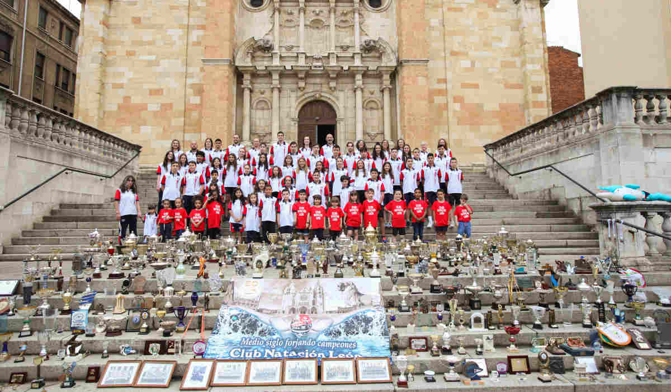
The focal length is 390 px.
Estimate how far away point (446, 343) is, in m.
4.723
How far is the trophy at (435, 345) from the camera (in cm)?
466.0
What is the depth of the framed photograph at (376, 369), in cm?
428.1
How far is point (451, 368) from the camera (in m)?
4.363
